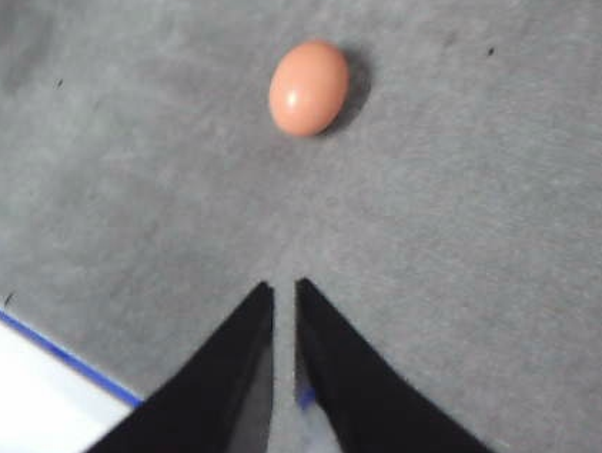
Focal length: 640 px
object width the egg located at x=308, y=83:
43 millimeters.
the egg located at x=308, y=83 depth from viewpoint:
355 millimeters.
